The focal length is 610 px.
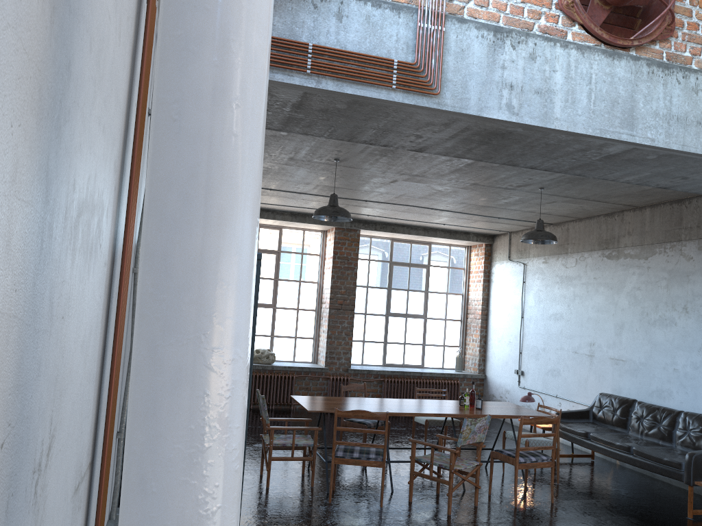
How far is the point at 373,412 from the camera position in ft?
21.0

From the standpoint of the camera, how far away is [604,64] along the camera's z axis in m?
4.50

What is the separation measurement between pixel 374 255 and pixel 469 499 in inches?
289

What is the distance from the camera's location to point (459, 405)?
7837 mm

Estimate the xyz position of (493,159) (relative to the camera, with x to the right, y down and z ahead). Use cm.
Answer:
(124, -90, 529)

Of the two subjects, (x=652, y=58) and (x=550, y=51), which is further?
(x=652, y=58)

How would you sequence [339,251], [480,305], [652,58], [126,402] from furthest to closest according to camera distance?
1. [480,305]
2. [339,251]
3. [652,58]
4. [126,402]

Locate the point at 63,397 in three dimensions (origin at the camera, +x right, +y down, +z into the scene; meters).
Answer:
(-0.54, 0.25, 1.14)

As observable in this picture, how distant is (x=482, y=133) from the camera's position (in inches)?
181

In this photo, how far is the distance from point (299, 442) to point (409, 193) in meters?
4.26

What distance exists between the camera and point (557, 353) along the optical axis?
35.6 feet

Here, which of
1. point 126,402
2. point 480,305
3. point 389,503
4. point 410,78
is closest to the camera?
point 126,402

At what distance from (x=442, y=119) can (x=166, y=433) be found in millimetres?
3901

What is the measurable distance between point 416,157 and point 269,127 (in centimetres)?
283

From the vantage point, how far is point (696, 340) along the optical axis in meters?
8.01

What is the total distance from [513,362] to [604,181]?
537cm

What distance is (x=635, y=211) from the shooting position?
9301mm

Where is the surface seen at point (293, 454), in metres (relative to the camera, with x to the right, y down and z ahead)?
(-0.65, 2.16, 6.85)

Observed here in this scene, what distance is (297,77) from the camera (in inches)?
151

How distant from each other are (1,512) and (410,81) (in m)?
3.70

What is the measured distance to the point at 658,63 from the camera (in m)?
4.64

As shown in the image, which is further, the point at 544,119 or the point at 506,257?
the point at 506,257

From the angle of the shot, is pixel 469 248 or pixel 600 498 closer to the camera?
pixel 600 498
